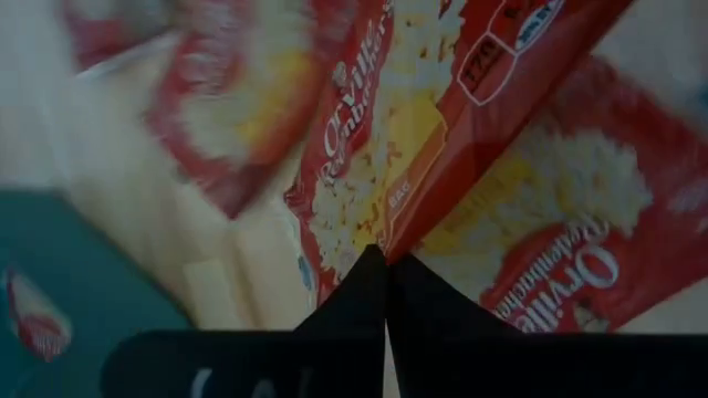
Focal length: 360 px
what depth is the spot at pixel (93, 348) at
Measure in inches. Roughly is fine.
about 9 inches
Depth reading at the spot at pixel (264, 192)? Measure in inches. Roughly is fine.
about 9 inches
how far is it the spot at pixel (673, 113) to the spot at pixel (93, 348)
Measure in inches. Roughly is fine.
about 13 inches
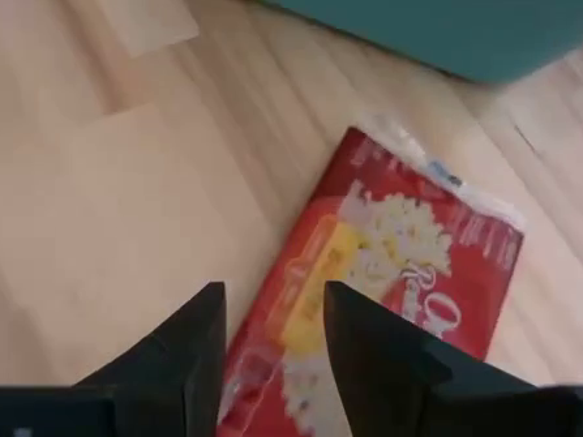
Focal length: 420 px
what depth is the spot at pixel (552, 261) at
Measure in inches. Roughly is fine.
about 9 inches
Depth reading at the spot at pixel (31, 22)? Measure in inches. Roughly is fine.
about 8 inches
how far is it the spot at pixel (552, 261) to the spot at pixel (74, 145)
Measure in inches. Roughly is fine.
about 10 inches
